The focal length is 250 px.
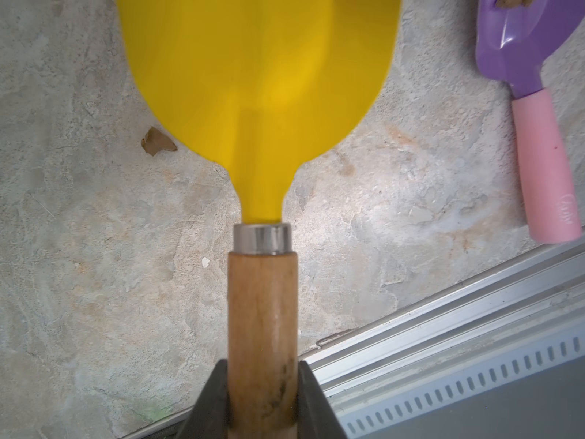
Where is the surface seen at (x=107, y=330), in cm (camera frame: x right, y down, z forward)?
(-17.7, 9.9, 21.3)

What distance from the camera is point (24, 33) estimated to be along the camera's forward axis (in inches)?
5.62

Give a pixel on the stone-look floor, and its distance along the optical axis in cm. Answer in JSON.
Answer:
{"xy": [38, 266], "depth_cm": 18.7}

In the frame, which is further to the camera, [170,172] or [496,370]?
[496,370]

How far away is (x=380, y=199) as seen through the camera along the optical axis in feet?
0.665

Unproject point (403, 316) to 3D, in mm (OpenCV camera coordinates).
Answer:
(102, 86, 240)

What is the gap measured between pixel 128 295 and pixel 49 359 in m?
0.119

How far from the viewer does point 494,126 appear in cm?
19.6

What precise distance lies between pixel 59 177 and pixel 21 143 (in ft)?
0.103

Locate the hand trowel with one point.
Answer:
(259, 76)

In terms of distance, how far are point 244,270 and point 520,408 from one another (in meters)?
0.387

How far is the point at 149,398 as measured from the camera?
0.242m

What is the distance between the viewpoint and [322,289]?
223mm

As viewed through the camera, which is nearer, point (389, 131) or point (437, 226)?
point (389, 131)

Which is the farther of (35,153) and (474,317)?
(474,317)

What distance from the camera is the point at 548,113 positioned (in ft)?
0.618

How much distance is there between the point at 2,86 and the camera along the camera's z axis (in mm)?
149

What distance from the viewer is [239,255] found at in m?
0.065

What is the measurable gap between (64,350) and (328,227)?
0.915ft
